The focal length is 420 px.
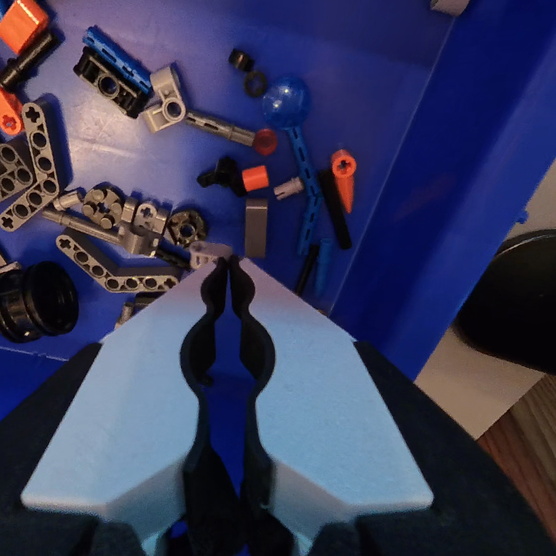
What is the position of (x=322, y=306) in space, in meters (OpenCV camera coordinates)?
(0.017, 0.013, 0.186)

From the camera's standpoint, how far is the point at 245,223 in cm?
16.5

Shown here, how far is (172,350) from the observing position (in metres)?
0.090

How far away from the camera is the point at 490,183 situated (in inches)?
4.37

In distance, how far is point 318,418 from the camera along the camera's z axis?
7.7cm

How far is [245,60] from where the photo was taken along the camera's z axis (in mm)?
131

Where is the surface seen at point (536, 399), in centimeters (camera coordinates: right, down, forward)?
(24.4, 11.9, 43.2)

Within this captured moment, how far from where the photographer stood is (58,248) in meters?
0.168

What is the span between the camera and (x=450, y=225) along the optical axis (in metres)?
0.119

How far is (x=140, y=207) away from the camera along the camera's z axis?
0.155 meters

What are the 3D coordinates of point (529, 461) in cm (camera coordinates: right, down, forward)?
(20.2, 15.2, 36.5)

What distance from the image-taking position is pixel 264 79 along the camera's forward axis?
13.7 centimetres
